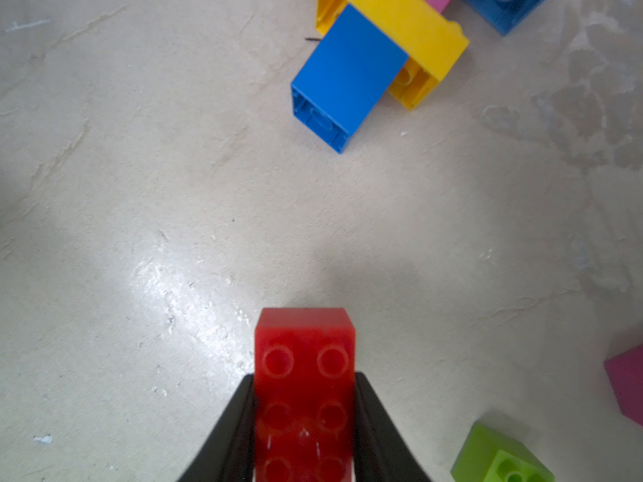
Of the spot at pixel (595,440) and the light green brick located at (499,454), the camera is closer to the light green brick located at (499,454).
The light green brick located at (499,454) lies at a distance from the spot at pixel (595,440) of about 3 in.
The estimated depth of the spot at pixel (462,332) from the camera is 6 in.
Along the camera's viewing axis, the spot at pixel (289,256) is 6 in out.
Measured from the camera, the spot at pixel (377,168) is 6 in away.
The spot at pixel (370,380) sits 6 in from the camera.
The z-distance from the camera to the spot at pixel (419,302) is 6 in.
